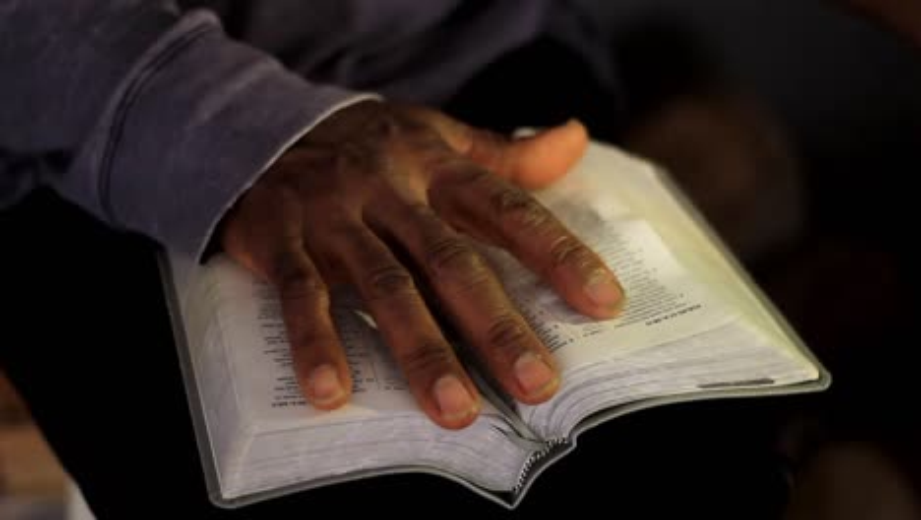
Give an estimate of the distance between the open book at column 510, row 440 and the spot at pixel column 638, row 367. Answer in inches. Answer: 2.4 inches.
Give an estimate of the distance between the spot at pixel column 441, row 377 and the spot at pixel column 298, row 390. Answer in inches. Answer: 2.3 inches.
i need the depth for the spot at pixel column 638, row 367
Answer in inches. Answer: 29.2 inches.
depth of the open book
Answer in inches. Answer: 29.4 inches.
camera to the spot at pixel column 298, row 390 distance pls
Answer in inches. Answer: 28.9 inches.
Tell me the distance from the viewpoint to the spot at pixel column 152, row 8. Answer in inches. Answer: 33.0 inches.
